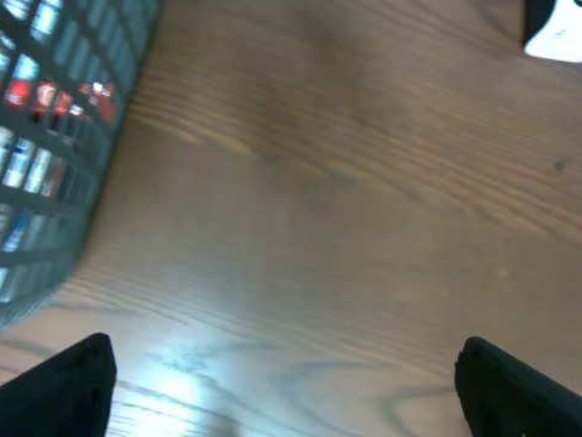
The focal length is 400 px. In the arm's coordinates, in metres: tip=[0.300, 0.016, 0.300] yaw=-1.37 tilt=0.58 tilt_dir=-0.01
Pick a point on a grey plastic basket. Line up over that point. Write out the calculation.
Grey plastic basket: at (0, 186)
Where the gripper would land: (245, 284)
Gap right in the picture ≈ -0.126 m
Gap up in the picture ≈ 0.058 m
Picture right, in the arm's axes = (cos(yaw), sin(yaw)) = (cos(-1.37), sin(-1.37)) = (0.199, -0.980)
Picture up, in the arm's axes = (-sin(yaw), cos(yaw)) = (0.980, 0.199)
Move = gap right × picture right + gap up × picture up = -0.126 × (0.199, -0.980) + 0.058 × (0.980, 0.199) = (0.032, 0.135) m
Goal = tip + move = (0.300, 0.016) + (0.032, 0.135) = (0.332, 0.151) m
Length of the move = √(0.032² + 0.135²) = 0.139 m
Already lined up (within 0.02 m)? 0.139 ≥ 0.02, so no
